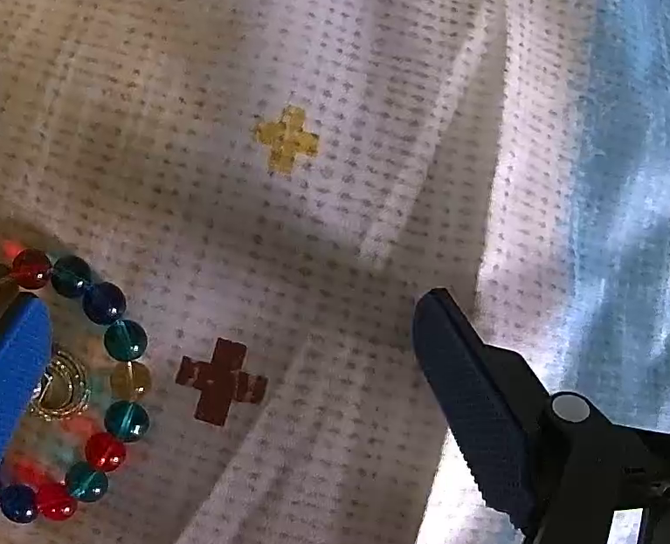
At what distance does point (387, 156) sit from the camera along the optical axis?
0.416 feet

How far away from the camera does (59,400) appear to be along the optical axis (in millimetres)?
109

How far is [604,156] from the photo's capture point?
139 millimetres

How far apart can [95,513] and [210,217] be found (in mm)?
76

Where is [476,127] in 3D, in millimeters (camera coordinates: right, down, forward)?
(37, -35, 131)

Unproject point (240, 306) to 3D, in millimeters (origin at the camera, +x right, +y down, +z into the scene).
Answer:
(-21, 8, 119)

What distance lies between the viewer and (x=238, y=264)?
0.391 ft

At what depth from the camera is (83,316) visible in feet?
0.37

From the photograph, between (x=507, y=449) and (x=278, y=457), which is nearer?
(x=507, y=449)

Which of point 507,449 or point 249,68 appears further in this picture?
point 249,68

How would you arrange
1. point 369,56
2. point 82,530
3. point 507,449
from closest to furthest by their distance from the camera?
point 507,449 < point 82,530 < point 369,56

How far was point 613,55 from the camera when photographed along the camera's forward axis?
0.14m

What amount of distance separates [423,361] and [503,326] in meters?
0.03

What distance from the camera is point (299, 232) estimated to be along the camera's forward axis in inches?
4.81

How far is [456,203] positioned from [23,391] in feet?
0.34

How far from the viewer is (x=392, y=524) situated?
0.12 m

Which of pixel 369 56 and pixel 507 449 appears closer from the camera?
pixel 507 449

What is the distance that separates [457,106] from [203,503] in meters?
0.11

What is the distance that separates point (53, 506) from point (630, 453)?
116 millimetres

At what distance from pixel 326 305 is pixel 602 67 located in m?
0.11

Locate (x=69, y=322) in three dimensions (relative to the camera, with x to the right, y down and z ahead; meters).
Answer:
(-0.059, 0.013, 0.111)

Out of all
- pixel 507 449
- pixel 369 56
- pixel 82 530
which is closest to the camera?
pixel 507 449

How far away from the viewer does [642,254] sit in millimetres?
141
